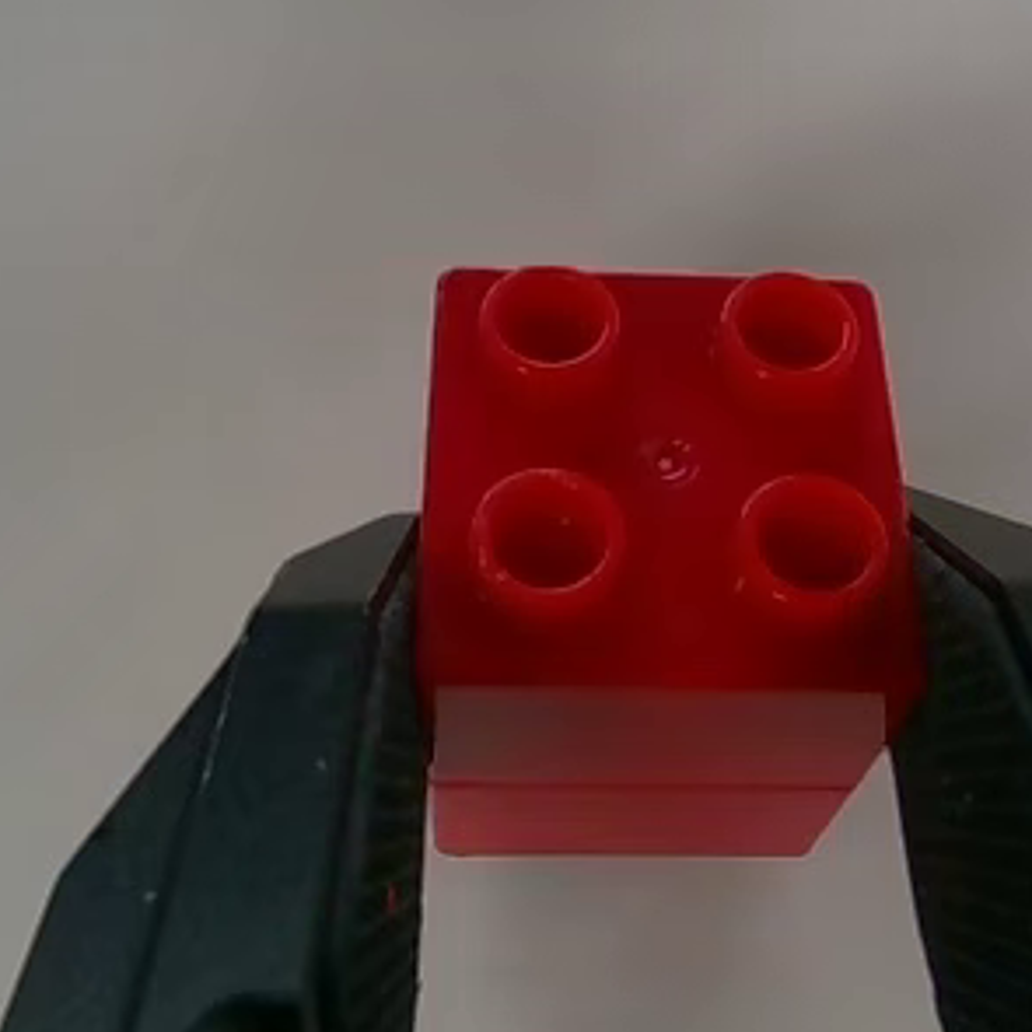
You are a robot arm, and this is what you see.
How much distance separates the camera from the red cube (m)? 0.081m
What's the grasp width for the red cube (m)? 0.030m
